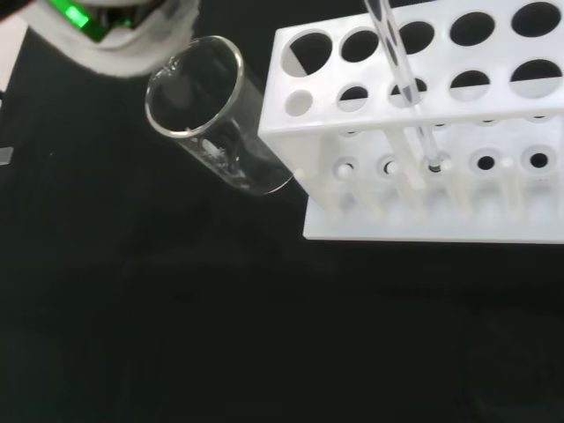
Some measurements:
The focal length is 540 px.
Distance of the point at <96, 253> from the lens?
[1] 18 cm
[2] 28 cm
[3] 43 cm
[3]
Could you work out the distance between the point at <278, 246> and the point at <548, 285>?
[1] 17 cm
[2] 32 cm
[1]
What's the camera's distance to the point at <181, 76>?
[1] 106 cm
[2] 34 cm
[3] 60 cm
[2]
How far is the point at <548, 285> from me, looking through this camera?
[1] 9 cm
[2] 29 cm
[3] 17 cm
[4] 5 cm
[2]
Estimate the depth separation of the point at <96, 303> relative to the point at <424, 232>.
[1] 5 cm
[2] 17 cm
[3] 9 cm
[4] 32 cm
[3]
